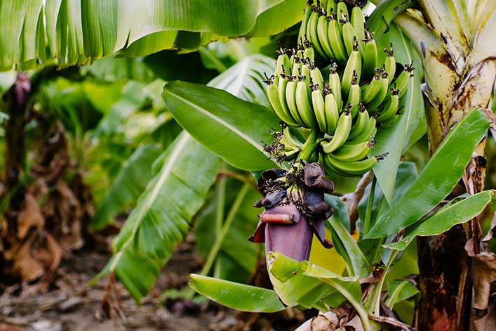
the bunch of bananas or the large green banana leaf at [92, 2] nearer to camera the bunch of bananas
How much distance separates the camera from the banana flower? 5.6 ft
